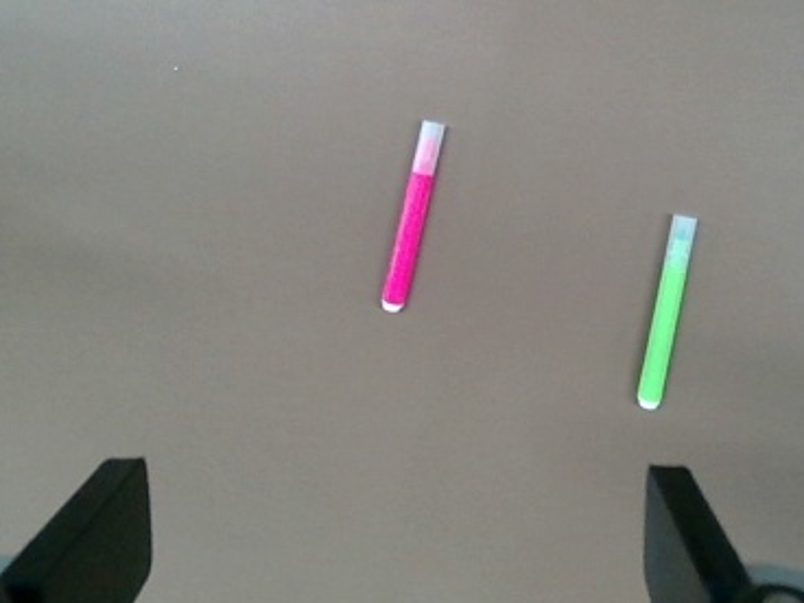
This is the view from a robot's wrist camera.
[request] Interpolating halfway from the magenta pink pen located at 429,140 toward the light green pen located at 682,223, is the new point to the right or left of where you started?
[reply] right
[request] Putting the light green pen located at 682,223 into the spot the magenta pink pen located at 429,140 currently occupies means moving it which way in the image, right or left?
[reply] left
